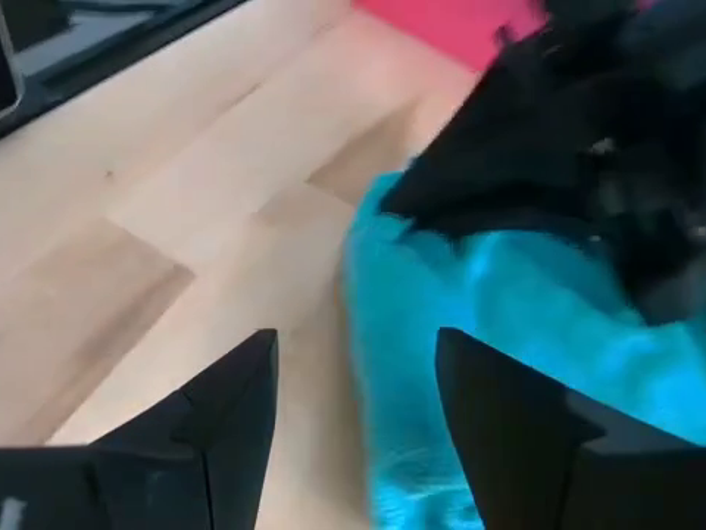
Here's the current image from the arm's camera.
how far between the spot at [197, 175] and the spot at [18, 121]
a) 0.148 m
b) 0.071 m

b) 0.071 m

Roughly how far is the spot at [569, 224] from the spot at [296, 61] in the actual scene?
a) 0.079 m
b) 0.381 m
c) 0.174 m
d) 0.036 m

c) 0.174 m

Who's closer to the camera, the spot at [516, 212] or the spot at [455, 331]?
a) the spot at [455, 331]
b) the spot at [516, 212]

a) the spot at [455, 331]

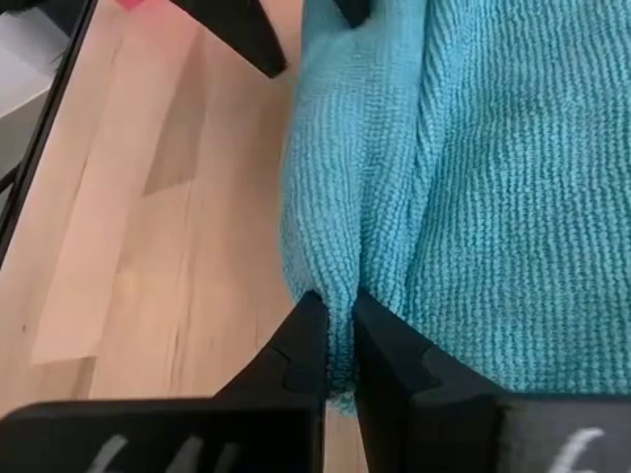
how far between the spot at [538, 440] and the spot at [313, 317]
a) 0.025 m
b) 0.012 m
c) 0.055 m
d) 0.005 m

c) 0.055 m

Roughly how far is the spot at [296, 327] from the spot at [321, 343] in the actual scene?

0.007 m.

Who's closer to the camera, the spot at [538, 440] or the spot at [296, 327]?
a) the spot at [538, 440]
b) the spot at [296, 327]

a) the spot at [538, 440]

